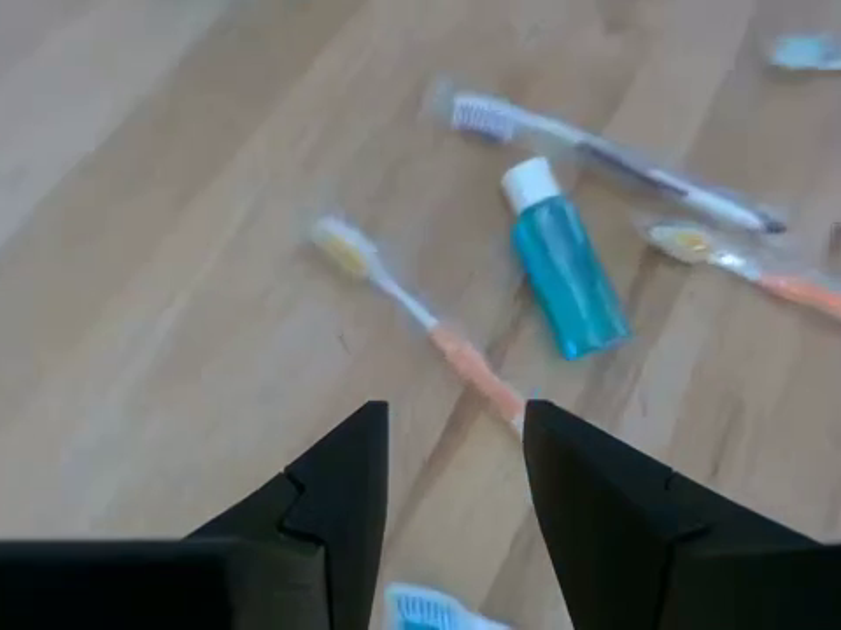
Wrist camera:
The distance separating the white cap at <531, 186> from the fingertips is 18 cm.
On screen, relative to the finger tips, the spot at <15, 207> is higher.
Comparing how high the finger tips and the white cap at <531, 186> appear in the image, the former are lower.
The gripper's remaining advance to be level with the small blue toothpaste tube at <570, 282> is 14 cm.
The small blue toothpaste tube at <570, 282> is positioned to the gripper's right.
